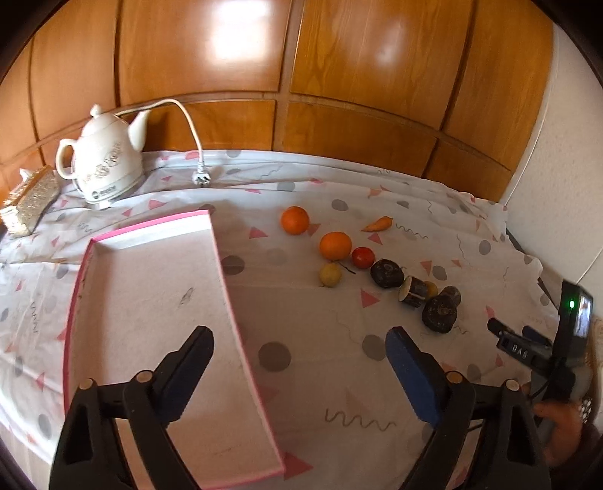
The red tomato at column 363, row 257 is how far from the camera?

About 29 cm

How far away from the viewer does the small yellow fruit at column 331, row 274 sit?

About 26 cm

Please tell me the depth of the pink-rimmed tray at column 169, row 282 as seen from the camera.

About 23 cm

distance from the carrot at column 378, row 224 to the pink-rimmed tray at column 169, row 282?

About 31 cm

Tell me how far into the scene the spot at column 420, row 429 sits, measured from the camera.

About 16 cm

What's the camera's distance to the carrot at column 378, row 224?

About 36 cm

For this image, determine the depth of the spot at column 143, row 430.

About 4 cm

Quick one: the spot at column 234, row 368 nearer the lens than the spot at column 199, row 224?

Yes

